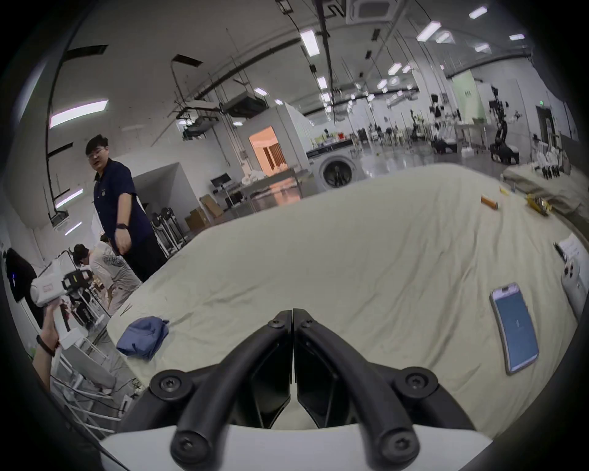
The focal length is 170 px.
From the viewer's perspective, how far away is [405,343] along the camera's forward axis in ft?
0.65

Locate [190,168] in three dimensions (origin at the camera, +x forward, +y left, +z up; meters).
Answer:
(5.067, 3.626, 2.351)

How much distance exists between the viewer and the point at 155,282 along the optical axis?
2.536 ft

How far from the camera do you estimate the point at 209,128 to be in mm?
5734

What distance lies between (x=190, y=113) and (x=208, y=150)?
1733 millimetres

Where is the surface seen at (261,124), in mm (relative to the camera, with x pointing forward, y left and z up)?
(6190, 1361, 4582)

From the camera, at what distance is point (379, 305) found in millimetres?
281

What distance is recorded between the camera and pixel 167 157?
4240 mm

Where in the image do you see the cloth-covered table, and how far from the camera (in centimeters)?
(350, 254), 44.8 centimeters

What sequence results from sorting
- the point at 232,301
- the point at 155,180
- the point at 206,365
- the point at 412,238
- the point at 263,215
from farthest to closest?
1. the point at 155,180
2. the point at 263,215
3. the point at 232,301
4. the point at 412,238
5. the point at 206,365

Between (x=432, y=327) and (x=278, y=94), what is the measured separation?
32.218 feet

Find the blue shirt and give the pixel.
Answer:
[144, 336]

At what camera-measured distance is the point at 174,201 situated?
550.2cm

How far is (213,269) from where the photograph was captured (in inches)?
26.26

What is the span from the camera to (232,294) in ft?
1.56

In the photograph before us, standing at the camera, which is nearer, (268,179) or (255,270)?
(255,270)

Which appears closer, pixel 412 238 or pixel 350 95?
pixel 412 238

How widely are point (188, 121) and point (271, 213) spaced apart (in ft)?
21.91

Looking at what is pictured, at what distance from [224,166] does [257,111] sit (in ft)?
8.65
